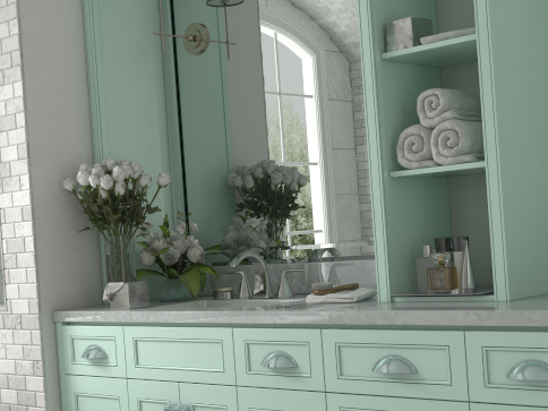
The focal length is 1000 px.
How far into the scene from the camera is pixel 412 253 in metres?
3.63

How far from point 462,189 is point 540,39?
0.63 m

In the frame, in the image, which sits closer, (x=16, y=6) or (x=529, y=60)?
(x=529, y=60)

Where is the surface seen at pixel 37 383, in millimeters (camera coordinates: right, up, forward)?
(-1015, -764, 4244)

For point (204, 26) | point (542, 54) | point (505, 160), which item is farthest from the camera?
point (204, 26)

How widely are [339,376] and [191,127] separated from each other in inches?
71.0

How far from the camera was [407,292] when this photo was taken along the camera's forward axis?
3.55 metres

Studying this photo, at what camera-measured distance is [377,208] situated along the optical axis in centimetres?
352

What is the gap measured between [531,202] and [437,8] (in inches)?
35.9

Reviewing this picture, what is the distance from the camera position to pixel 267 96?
441 cm

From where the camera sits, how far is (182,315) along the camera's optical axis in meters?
3.75

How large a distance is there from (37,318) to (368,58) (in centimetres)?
181

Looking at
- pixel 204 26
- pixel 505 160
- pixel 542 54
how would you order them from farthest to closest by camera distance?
pixel 204 26, pixel 542 54, pixel 505 160

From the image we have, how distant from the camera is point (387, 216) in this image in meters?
3.52

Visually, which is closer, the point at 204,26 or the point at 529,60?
the point at 529,60

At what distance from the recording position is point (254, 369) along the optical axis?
355 cm

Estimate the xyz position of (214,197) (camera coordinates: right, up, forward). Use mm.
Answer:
(-276, 36, 4637)

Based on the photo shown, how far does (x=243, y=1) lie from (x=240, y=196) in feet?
2.84

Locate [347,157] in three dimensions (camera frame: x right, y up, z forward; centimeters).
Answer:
(30, 19, 414)

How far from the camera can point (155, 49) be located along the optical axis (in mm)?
4789

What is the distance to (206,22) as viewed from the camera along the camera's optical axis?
4.64 m

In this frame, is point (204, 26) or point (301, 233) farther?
point (204, 26)

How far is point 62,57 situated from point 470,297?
216 cm
